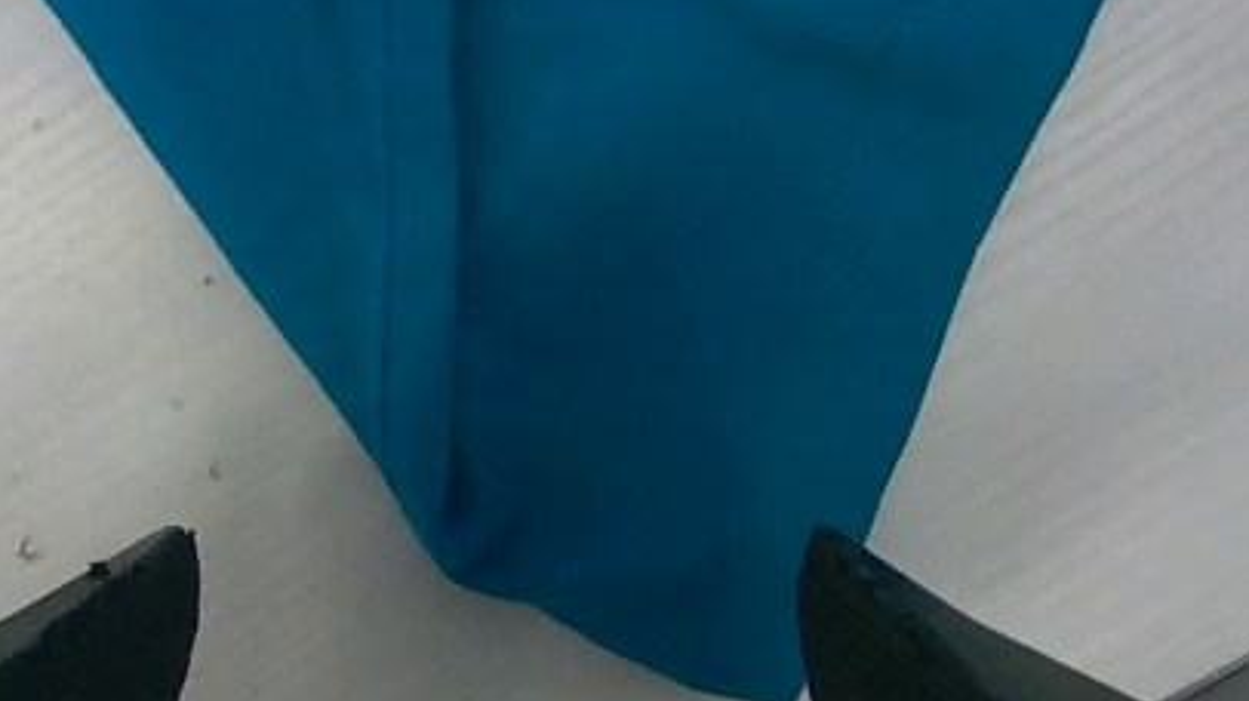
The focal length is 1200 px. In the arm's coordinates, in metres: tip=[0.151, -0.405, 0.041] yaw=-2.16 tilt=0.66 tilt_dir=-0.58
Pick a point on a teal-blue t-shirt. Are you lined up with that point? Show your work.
Teal-blue t-shirt: at (595, 41)
Where the gripper would land if it went straight down: (491, 551)
Gap right in the image ≈ 0.014 m
Gap up in the image ≈ 0.072 m
Image right, in the arm's axes = (cos(yaw), sin(yaw)) = (cos(-2.16), sin(-2.16)) = (-0.556, -0.831)
Image up, in the arm's axes = (-sin(yaw), cos(yaw)) = (0.831, -0.556)
Move = gap right × image right + gap up × image up = 0.014 × (-0.556, -0.831) + 0.072 × (0.831, -0.556) = (0.052, -0.052) m
Goal = tip + move = (0.151, -0.405) + (0.052, -0.052) = (0.203, -0.457) m
Length of the move = √(0.052² + (-0.052)²) = 0.074 m
Lined up (within 0.02 m)? 0.074 ≥ 0.02, so no
